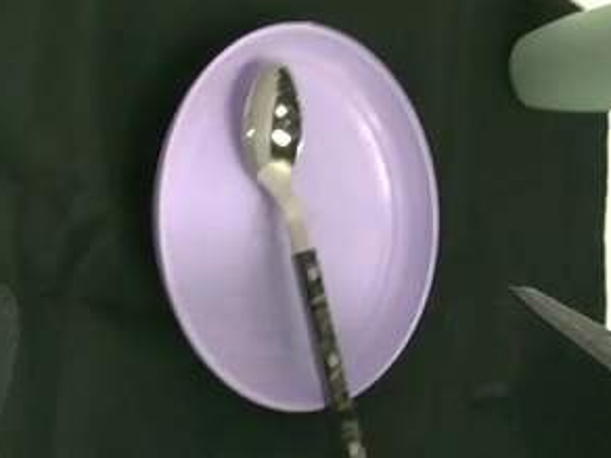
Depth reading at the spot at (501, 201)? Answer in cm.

around 58.4 centimetres

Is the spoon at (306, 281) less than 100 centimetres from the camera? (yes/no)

yes

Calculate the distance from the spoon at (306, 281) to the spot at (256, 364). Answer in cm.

around 4.9 centimetres

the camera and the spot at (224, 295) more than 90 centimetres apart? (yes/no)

no

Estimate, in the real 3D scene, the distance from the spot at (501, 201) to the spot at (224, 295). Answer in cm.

around 25.8 centimetres

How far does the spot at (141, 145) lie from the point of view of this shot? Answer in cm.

around 37.6 centimetres

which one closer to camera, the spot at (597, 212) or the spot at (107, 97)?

the spot at (107, 97)

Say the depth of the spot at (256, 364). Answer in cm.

around 40.8 centimetres

